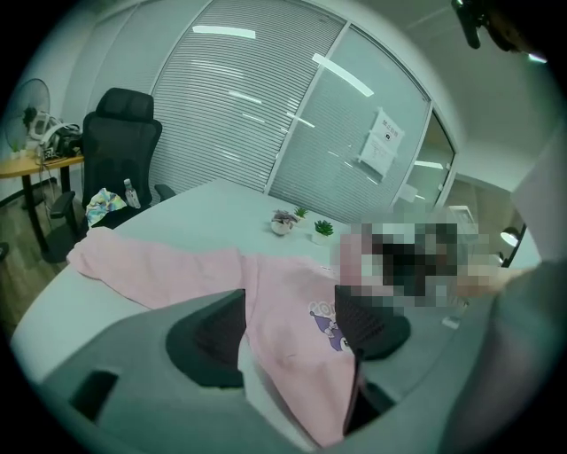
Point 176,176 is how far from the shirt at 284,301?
Approx. 106.0 cm
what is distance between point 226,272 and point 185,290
Approx. 6.8 cm
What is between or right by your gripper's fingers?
A pink long-sleeved garment
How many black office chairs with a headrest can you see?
There is one black office chair with a headrest.
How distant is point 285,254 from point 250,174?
Approx. 68.2 cm
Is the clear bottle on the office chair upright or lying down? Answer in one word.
Upright
